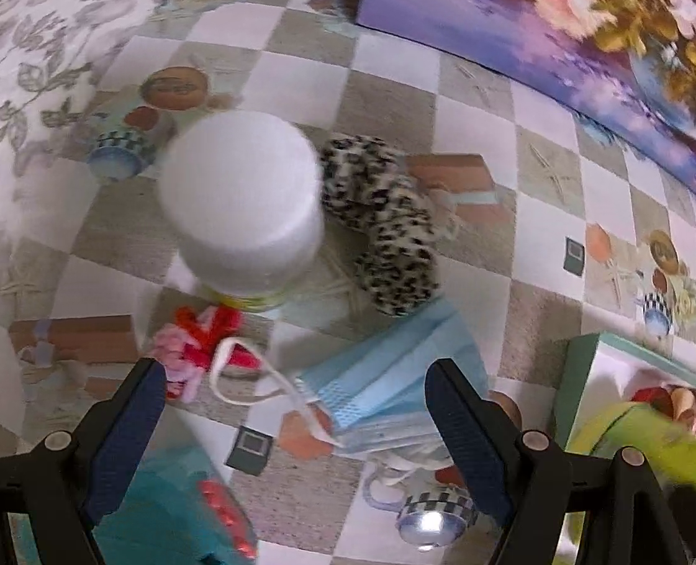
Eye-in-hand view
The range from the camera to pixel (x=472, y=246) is 22.7cm.
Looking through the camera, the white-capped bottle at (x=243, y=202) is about 10.4cm away.
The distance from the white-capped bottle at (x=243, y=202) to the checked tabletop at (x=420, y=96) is 20.0cm.
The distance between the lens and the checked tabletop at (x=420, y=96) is 24.9cm.
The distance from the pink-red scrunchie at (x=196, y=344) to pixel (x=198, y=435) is 5.3cm.
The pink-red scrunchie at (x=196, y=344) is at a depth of 16.7cm.
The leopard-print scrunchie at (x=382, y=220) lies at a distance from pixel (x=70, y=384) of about 19.3cm.
